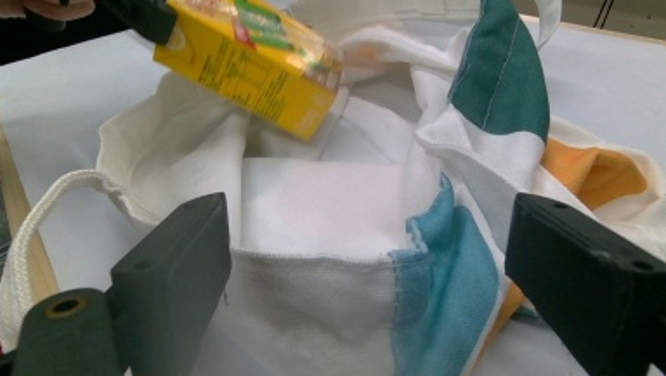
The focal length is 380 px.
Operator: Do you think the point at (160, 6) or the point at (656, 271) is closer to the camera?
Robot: That's the point at (656, 271).
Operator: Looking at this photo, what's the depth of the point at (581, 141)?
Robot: I'd estimate 24.2 centimeters.
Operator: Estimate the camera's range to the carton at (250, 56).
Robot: About 22.8 centimeters.
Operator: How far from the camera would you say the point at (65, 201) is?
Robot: Depth: 26.4 centimeters.
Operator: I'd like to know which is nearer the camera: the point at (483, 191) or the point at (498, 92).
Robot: The point at (483, 191) is closer to the camera.
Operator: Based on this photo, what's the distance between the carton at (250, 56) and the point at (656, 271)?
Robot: Just about 21.7 centimeters.
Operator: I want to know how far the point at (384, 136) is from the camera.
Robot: It's roughly 27.5 centimeters from the lens.
